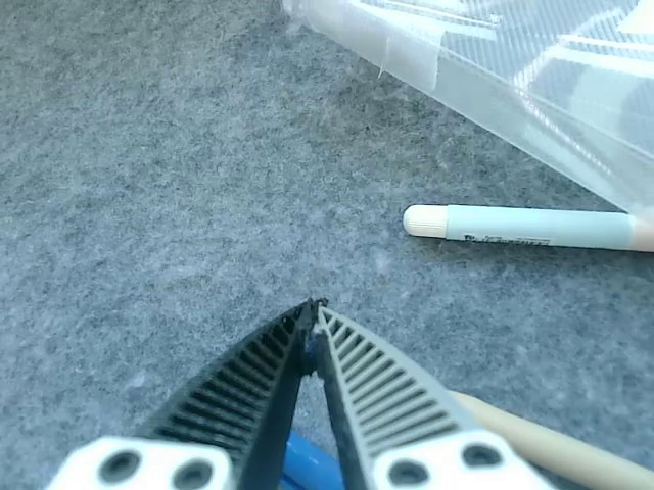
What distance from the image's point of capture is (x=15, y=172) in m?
0.239

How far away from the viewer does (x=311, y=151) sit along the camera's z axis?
20.8 centimetres

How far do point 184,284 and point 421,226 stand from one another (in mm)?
99

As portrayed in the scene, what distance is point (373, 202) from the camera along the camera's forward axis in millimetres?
192

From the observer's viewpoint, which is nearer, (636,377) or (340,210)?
(636,377)

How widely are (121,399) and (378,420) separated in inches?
4.95

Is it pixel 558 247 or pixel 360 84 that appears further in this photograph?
pixel 360 84

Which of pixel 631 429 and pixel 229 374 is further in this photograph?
pixel 631 429

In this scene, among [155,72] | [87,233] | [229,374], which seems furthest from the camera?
[155,72]

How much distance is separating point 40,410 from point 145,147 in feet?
0.417

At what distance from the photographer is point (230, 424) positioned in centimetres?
8.8

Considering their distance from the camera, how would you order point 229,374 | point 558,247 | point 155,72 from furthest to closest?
point 155,72
point 558,247
point 229,374

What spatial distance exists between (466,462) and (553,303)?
0.350 ft

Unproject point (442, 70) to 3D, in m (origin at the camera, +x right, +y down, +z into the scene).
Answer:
(0.051, -0.081, 0.201)

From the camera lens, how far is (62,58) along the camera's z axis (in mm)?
273

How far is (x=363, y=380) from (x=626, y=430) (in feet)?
0.330

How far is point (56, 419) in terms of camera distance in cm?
17.7

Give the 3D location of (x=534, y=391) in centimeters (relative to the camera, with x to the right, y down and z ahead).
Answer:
(6.9, 4.4, 15.3)

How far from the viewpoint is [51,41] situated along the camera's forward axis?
0.282m

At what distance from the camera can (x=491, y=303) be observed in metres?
0.167

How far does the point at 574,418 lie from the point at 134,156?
217 millimetres

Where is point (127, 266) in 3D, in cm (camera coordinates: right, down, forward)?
(-8.6, 0.4, 19.9)

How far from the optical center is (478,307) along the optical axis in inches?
6.57
